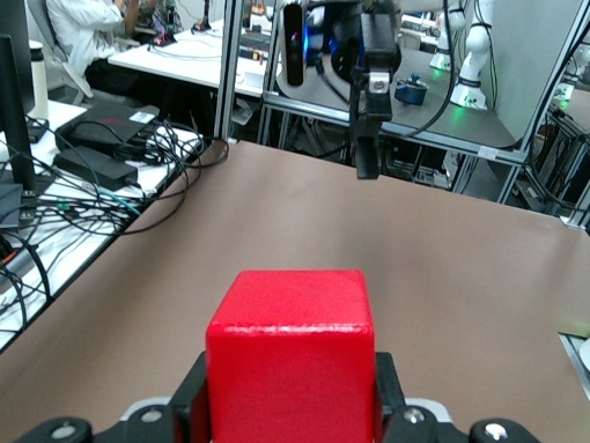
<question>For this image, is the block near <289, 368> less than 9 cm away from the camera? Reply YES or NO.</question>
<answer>NO</answer>
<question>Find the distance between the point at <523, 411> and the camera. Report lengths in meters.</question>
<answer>around 0.733 m</answer>
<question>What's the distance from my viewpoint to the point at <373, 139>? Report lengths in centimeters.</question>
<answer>around 56.6 cm</answer>
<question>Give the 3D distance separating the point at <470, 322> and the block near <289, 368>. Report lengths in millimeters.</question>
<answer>around 885 mm</answer>
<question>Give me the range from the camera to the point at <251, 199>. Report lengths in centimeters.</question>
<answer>around 120.1 cm</answer>
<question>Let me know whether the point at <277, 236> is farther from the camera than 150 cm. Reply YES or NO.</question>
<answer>NO</answer>
